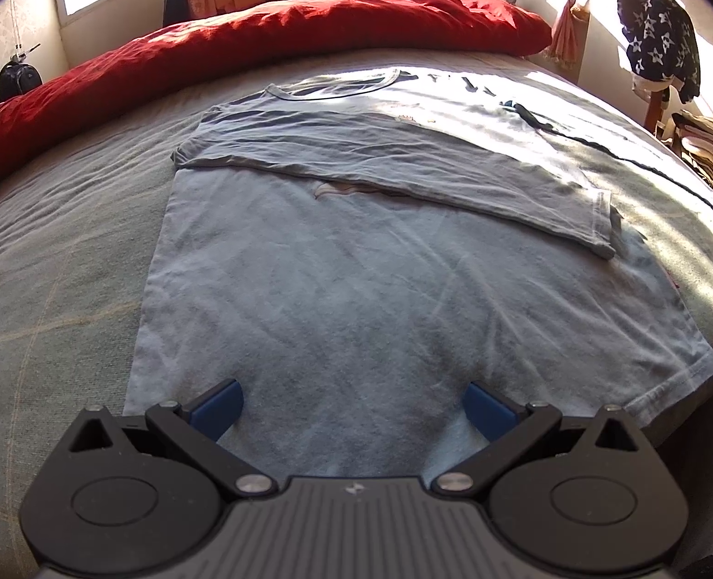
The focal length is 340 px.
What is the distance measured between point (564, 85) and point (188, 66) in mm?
796

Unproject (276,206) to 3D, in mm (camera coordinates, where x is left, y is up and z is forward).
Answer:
(57, 60, 236)

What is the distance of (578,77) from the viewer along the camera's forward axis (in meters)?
1.35

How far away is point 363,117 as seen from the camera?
0.31 meters

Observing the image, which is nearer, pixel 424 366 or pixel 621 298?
pixel 424 366

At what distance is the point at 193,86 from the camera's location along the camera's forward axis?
1.830 feet

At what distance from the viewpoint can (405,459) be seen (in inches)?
5.05

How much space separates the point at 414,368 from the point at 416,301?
0.124ft

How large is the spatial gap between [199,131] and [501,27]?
2.681ft

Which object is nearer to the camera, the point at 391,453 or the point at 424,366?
the point at 391,453

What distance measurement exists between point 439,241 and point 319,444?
0.447 ft

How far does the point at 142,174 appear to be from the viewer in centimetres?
30.9

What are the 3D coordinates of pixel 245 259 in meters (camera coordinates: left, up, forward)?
(0.068, 0.019, 0.202)

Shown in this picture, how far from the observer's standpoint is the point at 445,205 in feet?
0.75

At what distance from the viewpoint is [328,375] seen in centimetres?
15.2

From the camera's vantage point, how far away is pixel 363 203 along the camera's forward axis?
23.4 cm

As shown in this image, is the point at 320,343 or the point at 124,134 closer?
the point at 320,343
